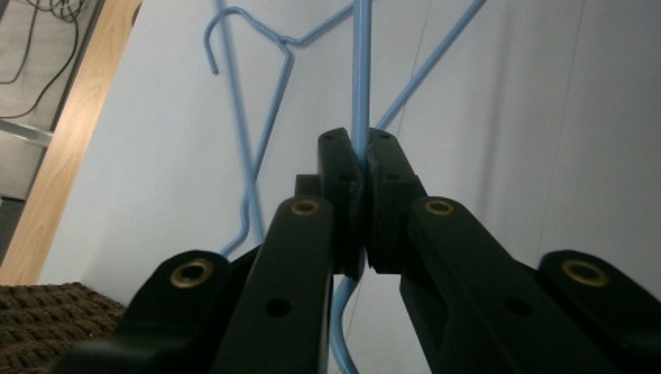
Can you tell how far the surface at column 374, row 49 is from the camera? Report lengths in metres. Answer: About 0.245 m
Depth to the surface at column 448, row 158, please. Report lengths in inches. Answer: About 8.3 in
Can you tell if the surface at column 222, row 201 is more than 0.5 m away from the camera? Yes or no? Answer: No
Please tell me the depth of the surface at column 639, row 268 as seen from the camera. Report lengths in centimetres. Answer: About 16.8 cm
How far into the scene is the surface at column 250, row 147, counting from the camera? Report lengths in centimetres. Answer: About 26.4 cm
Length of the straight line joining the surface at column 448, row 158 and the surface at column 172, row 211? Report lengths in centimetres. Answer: About 21.6 cm
